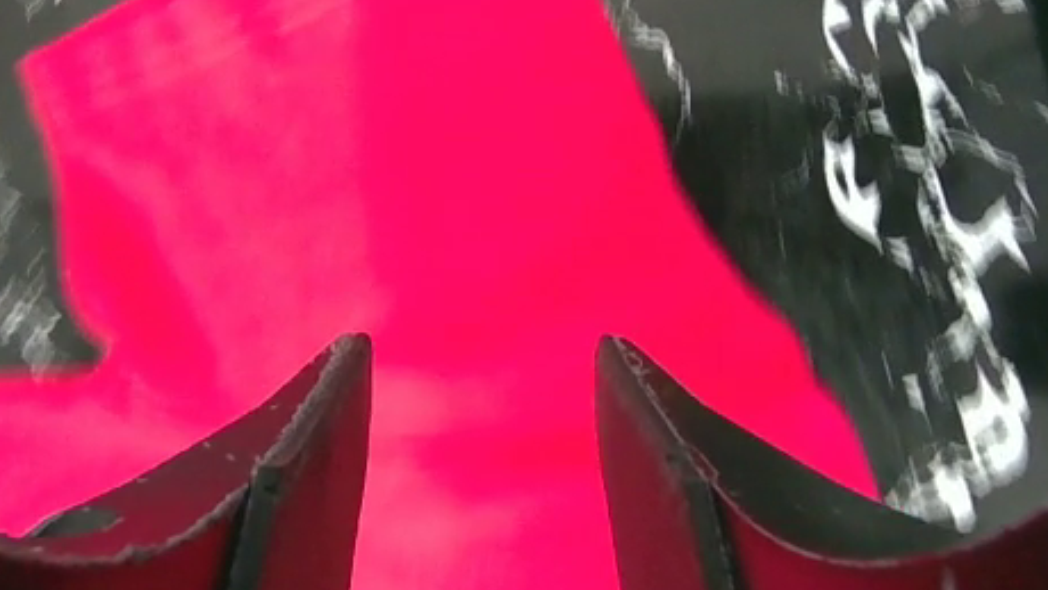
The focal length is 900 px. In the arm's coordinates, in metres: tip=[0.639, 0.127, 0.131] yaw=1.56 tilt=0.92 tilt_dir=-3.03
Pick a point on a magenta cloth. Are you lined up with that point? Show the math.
Magenta cloth: pixel (372, 124)
Going straight down, the gripper lands at: (545, 325)
Gap right in the picture ≈ -0.051 m
Gap up in the picture ≈ 0.059 m
Picture right, in the arm's axes = (cos(yaw), sin(yaw)) = (cos(1.56), sin(1.56)) = (0.011, 1.000)
Picture up, in the arm's axes = (-sin(yaw), cos(yaw)) = (-1.000, 0.011)
Move = gap right * picture right + gap up * picture up = -0.051 * (0.011, 1.000) + 0.059 * (-1.000, 0.011) = (-0.060, -0.050) m
Goal = tip + move = (0.639, 0.127) + (-0.060, -0.050) = (0.579, 0.077) m
Distance to move = sqrt((-0.060)^2 + (-0.050)^2) = 0.078 m
Lined up (within 0.02 m)? 0.078 >= 0.02, so no
